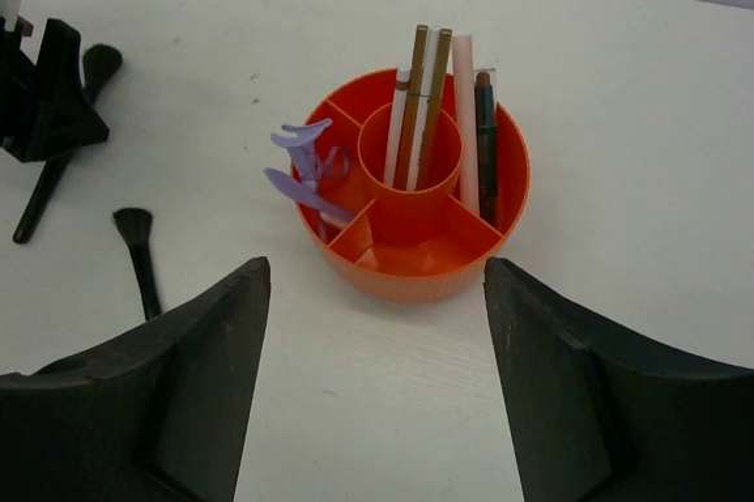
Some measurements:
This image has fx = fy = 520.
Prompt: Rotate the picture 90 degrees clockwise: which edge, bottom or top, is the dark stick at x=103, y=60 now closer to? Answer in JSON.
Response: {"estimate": "top"}

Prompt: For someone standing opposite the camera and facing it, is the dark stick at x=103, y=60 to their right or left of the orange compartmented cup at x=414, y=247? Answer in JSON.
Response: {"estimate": "right"}

